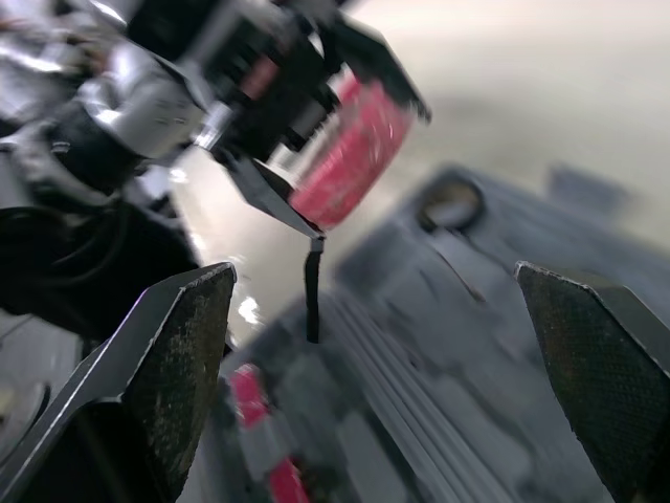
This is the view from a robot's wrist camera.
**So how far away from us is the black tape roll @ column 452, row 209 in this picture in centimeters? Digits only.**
26

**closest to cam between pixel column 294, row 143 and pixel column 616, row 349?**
pixel column 616, row 349

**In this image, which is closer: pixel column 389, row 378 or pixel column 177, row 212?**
pixel column 389, row 378

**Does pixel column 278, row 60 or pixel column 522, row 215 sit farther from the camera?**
pixel column 522, row 215

